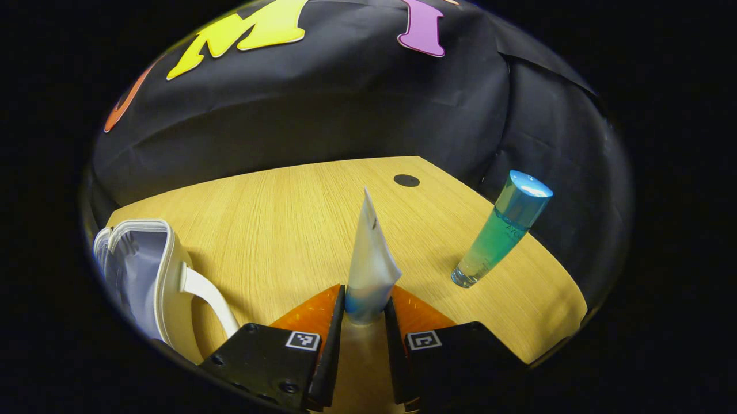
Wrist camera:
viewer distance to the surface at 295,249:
19 cm.
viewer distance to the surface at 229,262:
16 cm.
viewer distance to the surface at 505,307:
13 cm.
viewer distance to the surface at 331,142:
38 cm.
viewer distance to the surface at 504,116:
43 cm.
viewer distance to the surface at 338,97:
31 cm.
